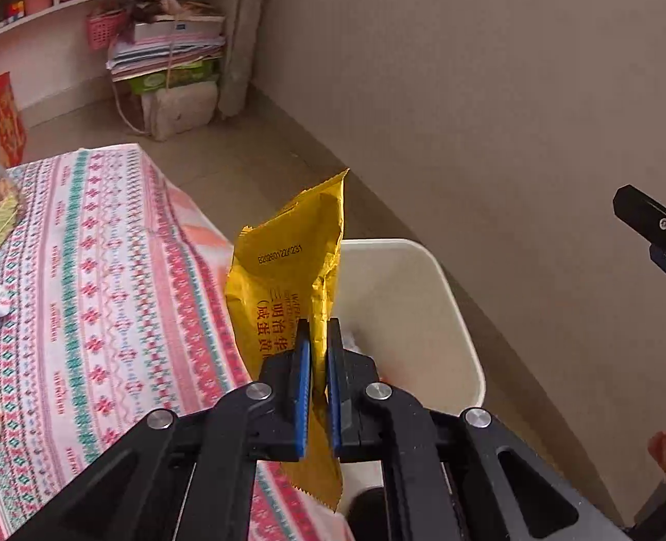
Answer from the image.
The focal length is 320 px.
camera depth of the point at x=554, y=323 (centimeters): 45.7
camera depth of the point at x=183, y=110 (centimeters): 71.3
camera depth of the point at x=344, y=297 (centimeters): 43.2
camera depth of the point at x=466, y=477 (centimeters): 5.7
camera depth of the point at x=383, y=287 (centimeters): 42.7
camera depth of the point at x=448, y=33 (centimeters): 39.2
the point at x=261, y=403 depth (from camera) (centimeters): 7.4
